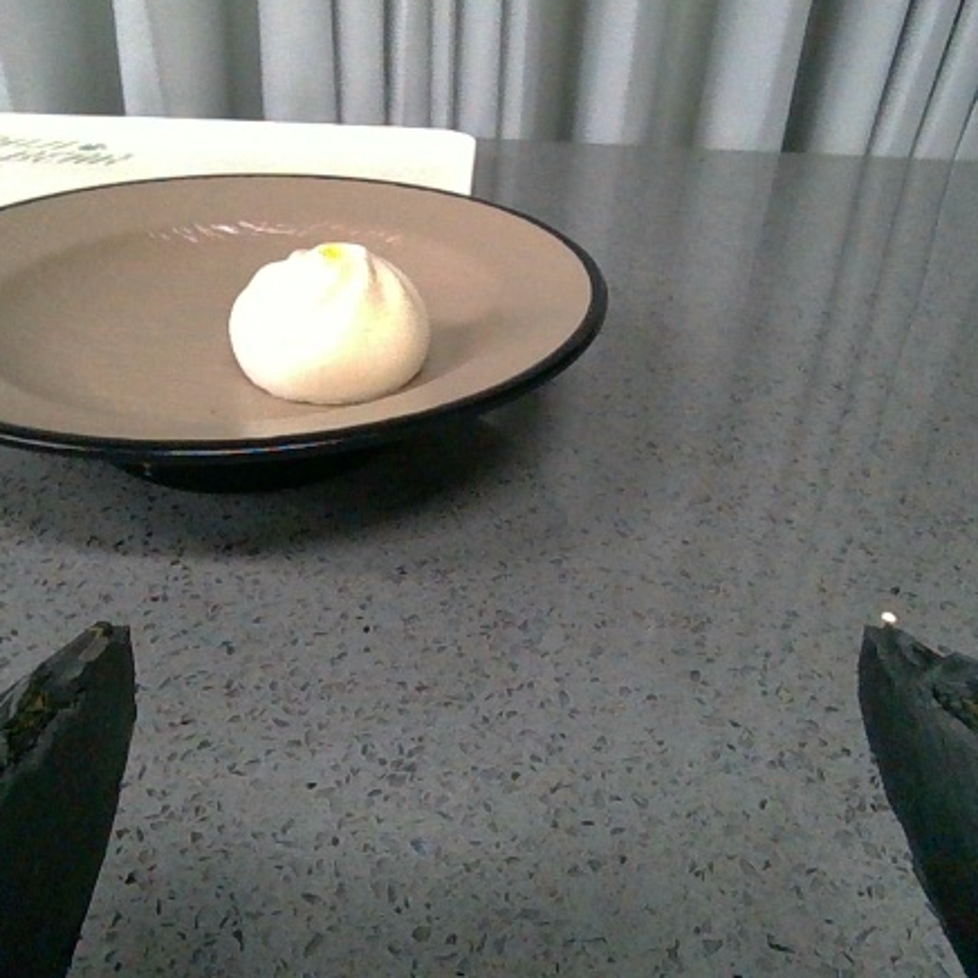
If you were moving the cream-white bun instead, would you move it left or right, as the camera sees it, to put it dead centre?
A) left B) right
=> B)
After spinning the image a half circle, would the cream-white bun lie left or right of centre?
A) right B) left
=> A)
